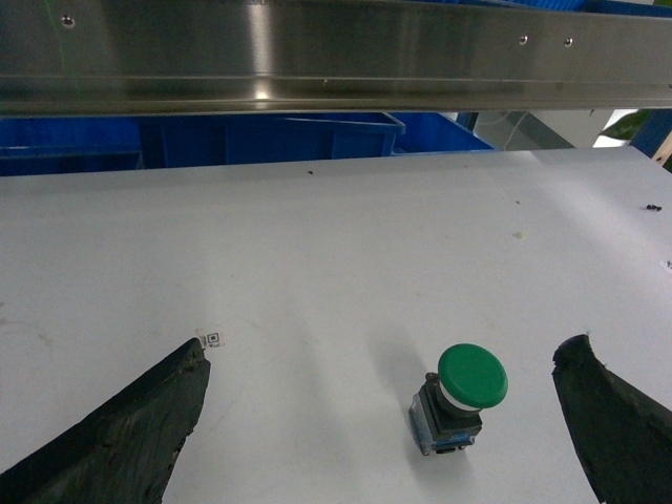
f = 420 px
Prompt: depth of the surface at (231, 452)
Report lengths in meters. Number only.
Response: 0.250

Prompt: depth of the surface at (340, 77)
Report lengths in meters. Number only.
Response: 0.395

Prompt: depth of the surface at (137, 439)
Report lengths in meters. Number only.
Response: 0.071

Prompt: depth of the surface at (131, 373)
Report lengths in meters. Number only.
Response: 0.278

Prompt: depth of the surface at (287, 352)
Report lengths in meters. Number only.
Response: 0.304

